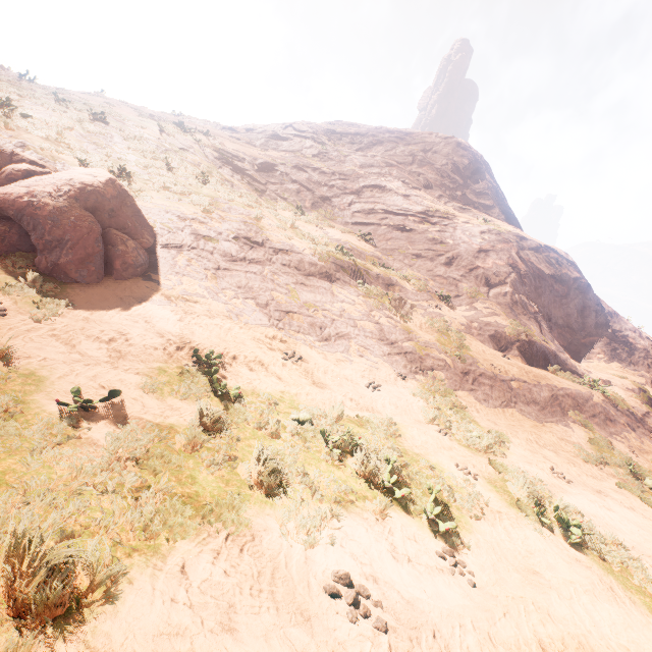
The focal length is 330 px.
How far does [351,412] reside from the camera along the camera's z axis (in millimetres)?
8500

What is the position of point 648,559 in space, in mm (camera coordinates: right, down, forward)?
(6695, 4855, 6770)

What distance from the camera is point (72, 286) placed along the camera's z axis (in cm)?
850

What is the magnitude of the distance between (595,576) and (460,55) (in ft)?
337

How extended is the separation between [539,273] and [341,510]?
24.9 m

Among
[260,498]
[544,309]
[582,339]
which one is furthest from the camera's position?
[582,339]

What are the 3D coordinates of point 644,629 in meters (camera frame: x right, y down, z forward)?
(4.81, 4.58, 4.92)

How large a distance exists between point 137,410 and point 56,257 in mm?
5598

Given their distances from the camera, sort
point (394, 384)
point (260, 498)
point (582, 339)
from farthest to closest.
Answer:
point (582, 339)
point (394, 384)
point (260, 498)

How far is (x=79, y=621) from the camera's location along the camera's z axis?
2365 mm

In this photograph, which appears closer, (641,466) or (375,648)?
(375,648)

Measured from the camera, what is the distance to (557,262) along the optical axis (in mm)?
25406

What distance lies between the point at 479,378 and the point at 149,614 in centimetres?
1263

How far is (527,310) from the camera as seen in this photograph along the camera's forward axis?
66.8 ft

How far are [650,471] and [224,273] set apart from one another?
1736 cm

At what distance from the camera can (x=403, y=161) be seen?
33438 millimetres

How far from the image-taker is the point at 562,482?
8.93 metres

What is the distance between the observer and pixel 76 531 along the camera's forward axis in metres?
3.14

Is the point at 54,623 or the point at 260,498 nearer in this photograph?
the point at 54,623

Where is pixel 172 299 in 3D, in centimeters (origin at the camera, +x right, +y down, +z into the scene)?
(-458, -81, 974)

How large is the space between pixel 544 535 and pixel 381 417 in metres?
4.03

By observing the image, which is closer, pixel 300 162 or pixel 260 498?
pixel 260 498

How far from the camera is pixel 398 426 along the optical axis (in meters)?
8.70
